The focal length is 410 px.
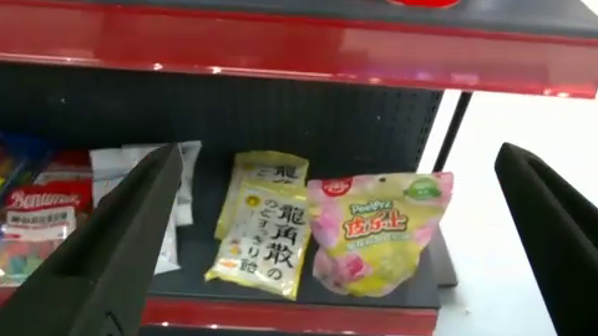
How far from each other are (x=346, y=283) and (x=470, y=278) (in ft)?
2.796

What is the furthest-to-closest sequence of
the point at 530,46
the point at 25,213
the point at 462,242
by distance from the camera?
the point at 462,242
the point at 25,213
the point at 530,46

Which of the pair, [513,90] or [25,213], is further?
[25,213]

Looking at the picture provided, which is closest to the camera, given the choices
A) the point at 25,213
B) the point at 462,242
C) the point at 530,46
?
the point at 530,46

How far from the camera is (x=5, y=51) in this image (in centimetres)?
27.5

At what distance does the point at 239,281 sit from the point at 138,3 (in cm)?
41.6

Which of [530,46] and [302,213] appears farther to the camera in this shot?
[302,213]

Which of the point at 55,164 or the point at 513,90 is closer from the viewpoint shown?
the point at 513,90

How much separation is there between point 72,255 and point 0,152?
2.545ft

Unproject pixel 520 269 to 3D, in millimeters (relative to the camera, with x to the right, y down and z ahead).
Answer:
(706, 325, 1278)

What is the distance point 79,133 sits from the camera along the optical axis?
75.0 cm

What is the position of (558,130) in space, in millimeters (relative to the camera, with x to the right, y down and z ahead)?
(1129, -163, 1745)

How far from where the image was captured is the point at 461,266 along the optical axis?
127.5cm

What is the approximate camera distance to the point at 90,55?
0.898ft

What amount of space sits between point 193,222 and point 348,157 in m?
0.307

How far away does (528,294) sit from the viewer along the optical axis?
122.9 centimetres

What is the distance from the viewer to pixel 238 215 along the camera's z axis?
2.112 feet

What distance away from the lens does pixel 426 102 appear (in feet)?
2.279

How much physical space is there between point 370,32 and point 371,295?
427 millimetres

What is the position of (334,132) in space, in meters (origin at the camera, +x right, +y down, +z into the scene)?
(0.067, -0.062, 0.738)

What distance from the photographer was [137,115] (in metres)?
0.719

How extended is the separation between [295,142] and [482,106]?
4.474 ft

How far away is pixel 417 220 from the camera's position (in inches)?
20.23
